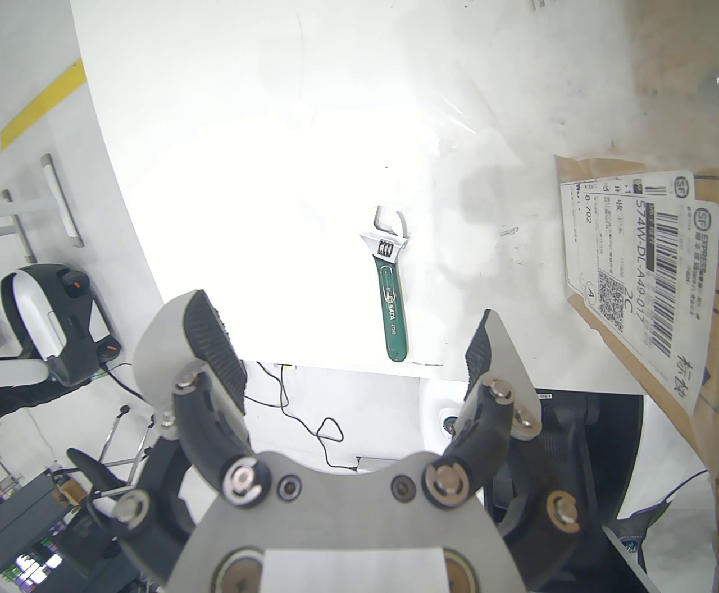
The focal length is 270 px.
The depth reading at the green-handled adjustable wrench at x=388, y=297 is 0.255 metres.
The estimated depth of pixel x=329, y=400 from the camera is 1.196 metres.
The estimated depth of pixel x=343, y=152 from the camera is 0.223 metres.
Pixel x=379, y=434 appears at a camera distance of 1.176 metres.
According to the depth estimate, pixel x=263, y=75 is 0.218 metres from the camera.
